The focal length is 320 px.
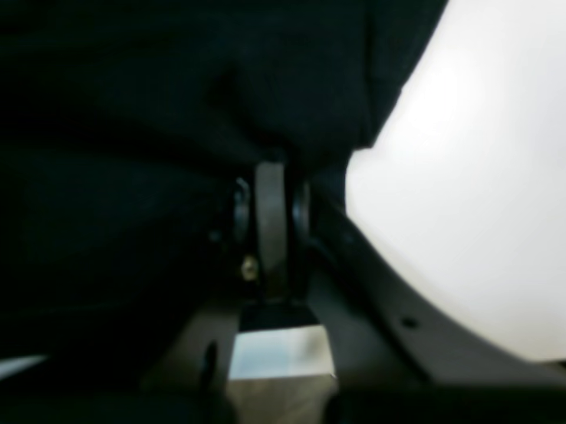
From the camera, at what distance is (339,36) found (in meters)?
0.105

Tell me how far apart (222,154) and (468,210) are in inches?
4.04

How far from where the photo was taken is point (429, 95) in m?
0.122

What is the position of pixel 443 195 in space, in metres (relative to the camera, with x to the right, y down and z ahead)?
(0.066, -0.007, 0.132)

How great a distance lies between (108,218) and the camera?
4.55 inches

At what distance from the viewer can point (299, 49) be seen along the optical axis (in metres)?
0.106

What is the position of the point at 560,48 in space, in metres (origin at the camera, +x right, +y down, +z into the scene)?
(0.107, -0.063, 0.123)

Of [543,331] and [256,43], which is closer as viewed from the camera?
[256,43]

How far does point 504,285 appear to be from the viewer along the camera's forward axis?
143mm

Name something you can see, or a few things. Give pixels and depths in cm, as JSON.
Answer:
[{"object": "T-shirt", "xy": [82, 117], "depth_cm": 11.1}]

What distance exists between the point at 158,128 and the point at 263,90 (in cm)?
3.9

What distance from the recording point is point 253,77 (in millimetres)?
107

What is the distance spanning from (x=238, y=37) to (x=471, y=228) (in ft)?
0.386

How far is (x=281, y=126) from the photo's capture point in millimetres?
111

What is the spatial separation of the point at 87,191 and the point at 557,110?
7.21 inches

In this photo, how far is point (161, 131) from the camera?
112 millimetres
